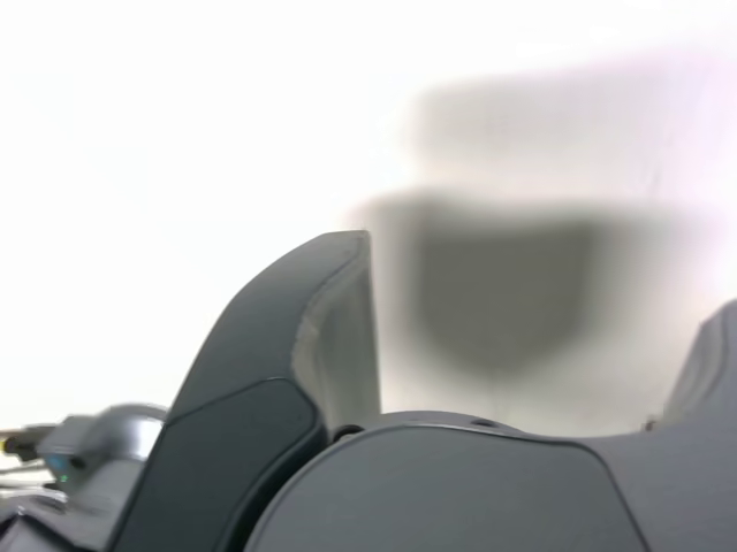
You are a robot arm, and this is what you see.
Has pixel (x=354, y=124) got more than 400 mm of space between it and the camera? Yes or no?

no

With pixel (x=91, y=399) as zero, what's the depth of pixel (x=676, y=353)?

-75 mm

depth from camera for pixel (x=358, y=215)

211 mm

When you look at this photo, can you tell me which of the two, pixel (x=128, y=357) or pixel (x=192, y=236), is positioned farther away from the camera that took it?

pixel (x=128, y=357)

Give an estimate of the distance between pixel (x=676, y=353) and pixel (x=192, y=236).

248 mm

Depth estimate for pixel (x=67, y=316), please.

265 mm

